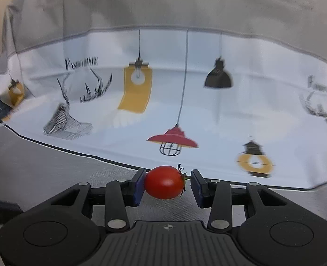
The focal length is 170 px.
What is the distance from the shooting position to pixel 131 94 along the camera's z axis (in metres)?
0.358

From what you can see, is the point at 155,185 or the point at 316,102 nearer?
the point at 155,185

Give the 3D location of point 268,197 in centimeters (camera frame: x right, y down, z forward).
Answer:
(5.4, 3.4, 7.5)

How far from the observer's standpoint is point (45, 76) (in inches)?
15.30

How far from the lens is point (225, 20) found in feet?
0.955

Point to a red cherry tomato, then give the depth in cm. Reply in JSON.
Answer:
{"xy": [163, 182], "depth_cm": 12.6}

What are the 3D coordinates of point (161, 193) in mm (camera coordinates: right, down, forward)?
(-2, 45, 126)

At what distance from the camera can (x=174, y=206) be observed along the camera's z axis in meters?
0.194

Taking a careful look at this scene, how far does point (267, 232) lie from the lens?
0.152ft

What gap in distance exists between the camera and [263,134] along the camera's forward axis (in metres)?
0.282

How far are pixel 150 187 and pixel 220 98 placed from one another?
0.251 metres

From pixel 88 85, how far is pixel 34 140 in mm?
174

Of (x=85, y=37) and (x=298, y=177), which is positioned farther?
(x=85, y=37)

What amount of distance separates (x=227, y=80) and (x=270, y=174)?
196 mm

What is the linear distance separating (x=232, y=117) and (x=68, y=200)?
0.982 ft

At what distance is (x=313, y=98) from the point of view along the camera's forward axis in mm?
287

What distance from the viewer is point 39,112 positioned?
353 millimetres

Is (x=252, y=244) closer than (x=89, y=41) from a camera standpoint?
Yes
